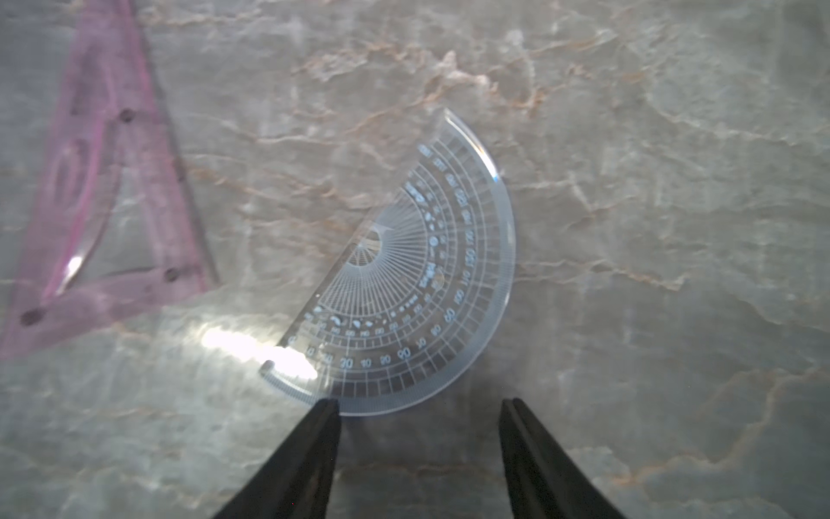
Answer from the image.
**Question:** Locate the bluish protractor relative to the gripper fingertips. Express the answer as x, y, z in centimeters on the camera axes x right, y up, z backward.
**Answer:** (0.3, 3.8, -0.6)

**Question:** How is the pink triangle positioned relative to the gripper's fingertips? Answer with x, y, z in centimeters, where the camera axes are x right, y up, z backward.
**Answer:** (-8.8, 7.3, -0.1)

